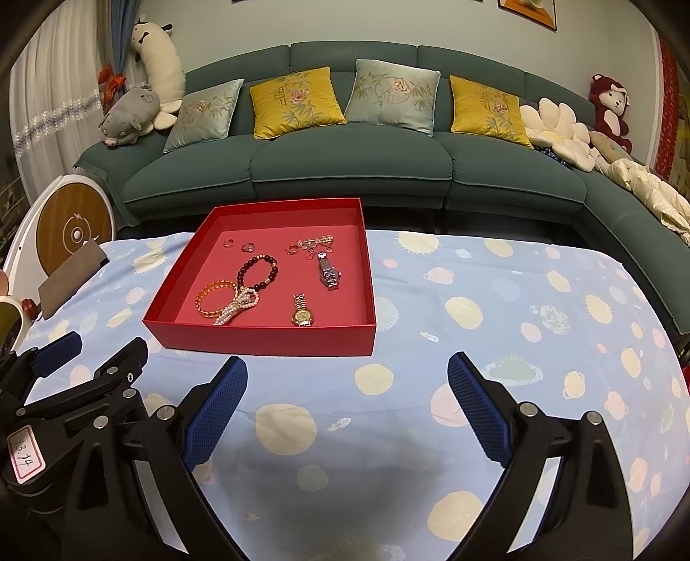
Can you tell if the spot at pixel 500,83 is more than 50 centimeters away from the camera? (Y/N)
Y

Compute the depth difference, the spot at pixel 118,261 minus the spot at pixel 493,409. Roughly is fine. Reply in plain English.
The extra depth of the spot at pixel 118,261 over the spot at pixel 493,409 is 29 centimeters.

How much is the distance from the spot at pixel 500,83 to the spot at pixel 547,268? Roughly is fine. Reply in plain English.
The direct distance between the spot at pixel 500,83 and the spot at pixel 547,268 works out to 140 centimeters.

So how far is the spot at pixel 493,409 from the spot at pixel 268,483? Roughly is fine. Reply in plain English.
The spot at pixel 493,409 and the spot at pixel 268,483 are 18 centimeters apart.

